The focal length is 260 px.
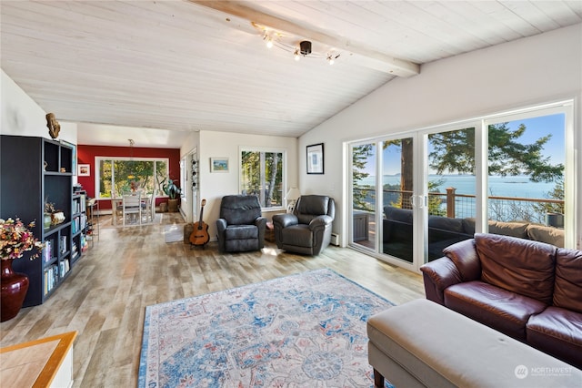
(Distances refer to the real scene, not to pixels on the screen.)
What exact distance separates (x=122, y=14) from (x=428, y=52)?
315 cm

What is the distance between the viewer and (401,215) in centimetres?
383

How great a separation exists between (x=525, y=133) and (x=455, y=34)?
48.2 inches

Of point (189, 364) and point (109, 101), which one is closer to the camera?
point (189, 364)

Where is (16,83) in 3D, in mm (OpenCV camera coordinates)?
(-3219, -1297, 3012)

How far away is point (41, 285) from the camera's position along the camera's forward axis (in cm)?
265

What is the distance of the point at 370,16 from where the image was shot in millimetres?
2299

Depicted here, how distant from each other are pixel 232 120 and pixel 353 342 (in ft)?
13.1

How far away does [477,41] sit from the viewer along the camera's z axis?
104 inches

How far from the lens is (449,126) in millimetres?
3148

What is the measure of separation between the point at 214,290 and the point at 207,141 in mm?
3136

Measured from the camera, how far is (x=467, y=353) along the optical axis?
1.24 meters

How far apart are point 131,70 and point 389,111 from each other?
3.44 metres

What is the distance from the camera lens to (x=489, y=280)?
2.26m

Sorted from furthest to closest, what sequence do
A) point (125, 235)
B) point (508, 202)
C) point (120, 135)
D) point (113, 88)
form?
point (120, 135) → point (125, 235) → point (113, 88) → point (508, 202)

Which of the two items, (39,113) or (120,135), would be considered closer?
(39,113)

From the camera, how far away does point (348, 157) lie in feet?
15.4

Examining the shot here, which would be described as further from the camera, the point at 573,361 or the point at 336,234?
the point at 336,234

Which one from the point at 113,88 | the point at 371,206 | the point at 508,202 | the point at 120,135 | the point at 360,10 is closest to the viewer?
the point at 360,10

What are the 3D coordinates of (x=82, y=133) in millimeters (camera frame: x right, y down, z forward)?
(-5496, -1592, 6754)

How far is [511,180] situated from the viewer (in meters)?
2.71

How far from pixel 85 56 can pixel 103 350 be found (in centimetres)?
285

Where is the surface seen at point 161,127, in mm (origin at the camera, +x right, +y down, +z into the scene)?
(-2422, -1249, 4793)
